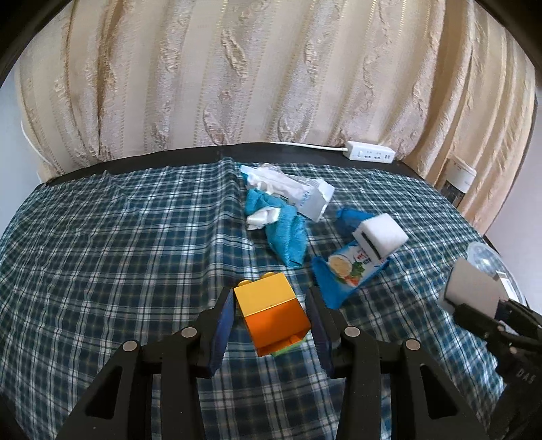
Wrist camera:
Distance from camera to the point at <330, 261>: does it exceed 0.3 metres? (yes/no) No
